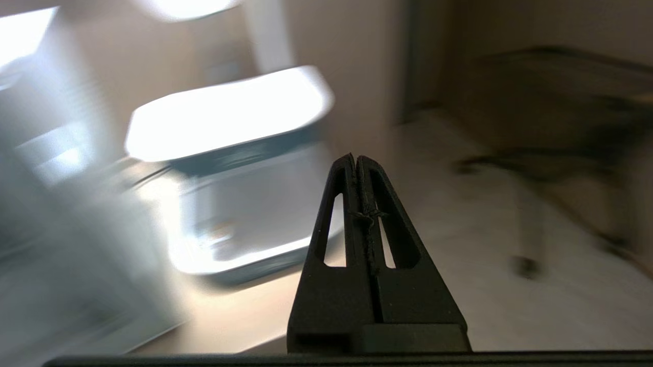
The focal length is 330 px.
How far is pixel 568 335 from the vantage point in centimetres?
139.4

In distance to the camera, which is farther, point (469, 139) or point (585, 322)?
point (469, 139)

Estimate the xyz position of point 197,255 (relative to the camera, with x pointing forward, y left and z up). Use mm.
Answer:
(664, 254, -143)

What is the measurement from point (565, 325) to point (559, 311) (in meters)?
0.06

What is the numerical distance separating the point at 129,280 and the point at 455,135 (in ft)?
7.16

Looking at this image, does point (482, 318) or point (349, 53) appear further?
point (482, 318)

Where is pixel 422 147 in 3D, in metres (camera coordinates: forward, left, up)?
(2.247, -0.639, 0.241)

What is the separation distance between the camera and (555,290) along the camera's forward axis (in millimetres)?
1523

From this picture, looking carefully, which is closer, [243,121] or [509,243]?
[243,121]

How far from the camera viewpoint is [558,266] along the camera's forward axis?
159.9 cm

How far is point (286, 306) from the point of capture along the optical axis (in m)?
0.62

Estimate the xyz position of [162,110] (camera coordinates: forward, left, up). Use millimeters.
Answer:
(714, 348, 155)

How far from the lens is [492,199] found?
6.341 feet

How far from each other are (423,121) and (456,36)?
64.1 centimetres

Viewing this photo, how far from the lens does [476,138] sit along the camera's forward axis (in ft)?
6.86

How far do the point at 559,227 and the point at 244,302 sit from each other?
1.70m

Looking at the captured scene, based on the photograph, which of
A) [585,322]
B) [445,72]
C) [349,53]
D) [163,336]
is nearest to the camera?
[163,336]

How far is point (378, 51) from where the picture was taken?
1.09 meters

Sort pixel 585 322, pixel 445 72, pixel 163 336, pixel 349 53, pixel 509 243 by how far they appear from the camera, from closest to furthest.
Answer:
pixel 163 336, pixel 349 53, pixel 585 322, pixel 509 243, pixel 445 72

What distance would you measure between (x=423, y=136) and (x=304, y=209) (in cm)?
175.6

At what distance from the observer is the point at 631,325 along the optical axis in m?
1.40

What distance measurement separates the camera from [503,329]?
1.43 m

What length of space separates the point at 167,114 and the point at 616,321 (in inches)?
73.67
